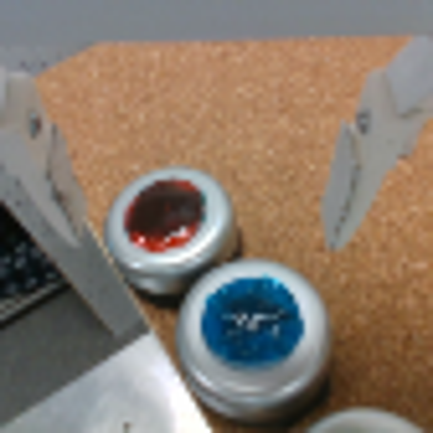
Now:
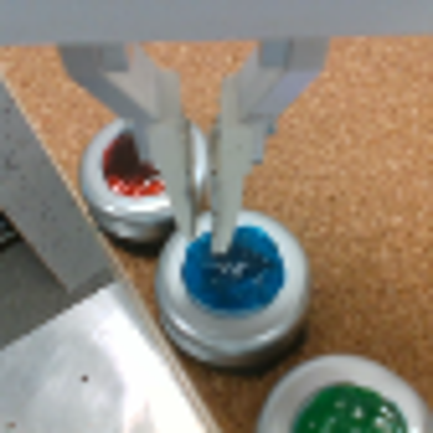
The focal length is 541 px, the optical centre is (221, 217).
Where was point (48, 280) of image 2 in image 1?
[96, 326]
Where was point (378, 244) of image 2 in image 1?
[404, 291]
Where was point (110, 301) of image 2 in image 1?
[151, 348]
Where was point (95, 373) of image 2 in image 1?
[137, 421]
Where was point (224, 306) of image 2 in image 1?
[242, 359]
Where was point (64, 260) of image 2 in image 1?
[110, 305]
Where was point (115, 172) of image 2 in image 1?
[137, 229]
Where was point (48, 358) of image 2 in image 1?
[92, 406]
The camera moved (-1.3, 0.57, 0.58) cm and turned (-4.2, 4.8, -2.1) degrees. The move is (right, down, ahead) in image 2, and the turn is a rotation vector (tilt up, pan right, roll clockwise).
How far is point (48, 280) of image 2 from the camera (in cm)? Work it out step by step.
Same point in image 1: (96, 326)
Lens distortion: small
Without the rotation = (96, 326) rotated by (4.2, -4.8, 2.1) degrees = (46, 282)
Disparity in x = 46 - 48 = -2 px, too small to triangulate
Depth by eye: about 174.5 cm
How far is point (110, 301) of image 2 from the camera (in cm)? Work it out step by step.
Same point in image 1: (151, 348)
Lens distortion: small
Without the rotation = (151, 348) rotated by (4.2, -4.8, 2.1) degrees = (102, 305)
Disparity in x = 102 - 110 = -8 px, too small to triangulate
Depth by eye: about 73.9 cm
